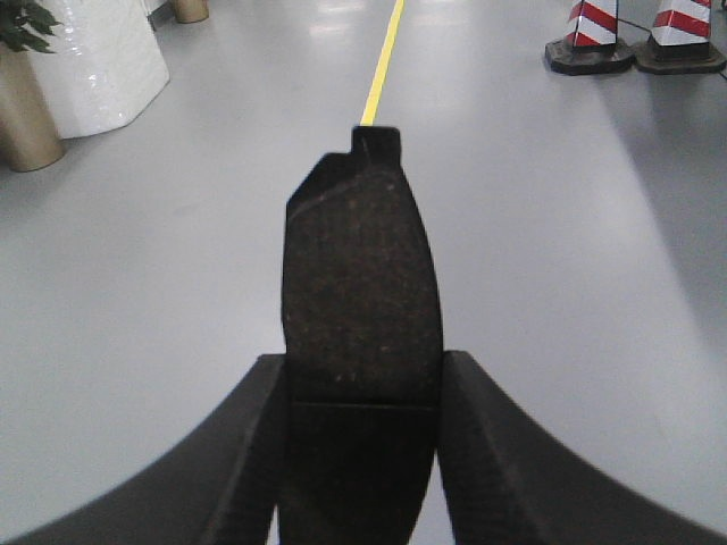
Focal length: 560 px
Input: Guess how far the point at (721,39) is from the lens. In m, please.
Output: 2.824
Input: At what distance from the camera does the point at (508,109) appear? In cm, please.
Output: 247.4
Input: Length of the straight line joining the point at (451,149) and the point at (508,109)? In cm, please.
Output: 42.0
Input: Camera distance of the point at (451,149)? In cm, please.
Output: 225.3
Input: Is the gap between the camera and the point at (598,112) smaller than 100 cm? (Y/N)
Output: N
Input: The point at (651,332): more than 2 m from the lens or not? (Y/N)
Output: N
